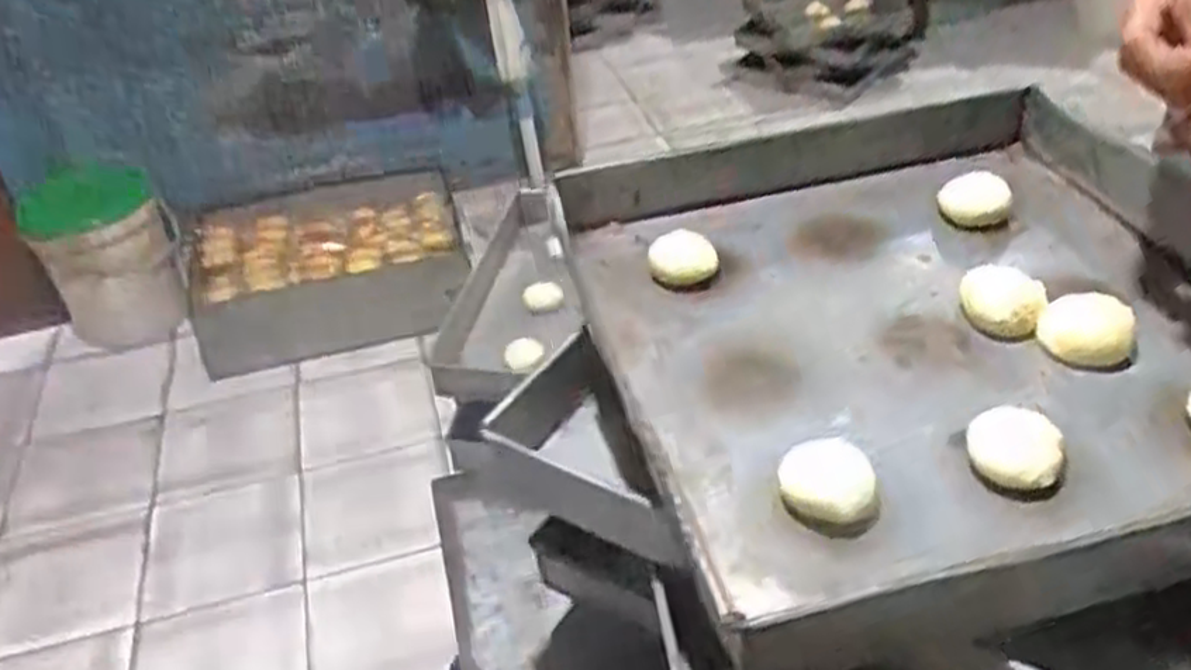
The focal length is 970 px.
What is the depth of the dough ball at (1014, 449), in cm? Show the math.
Endpoints: (966, 449), (1064, 449)
Physical span ≈ 5.8 cm
Span in the image = 1064 − 966 = 98 px
Depth = focal length × physical span ÷ span in the image = 970 × 5.8 ÷ 98 = 57.4 cm
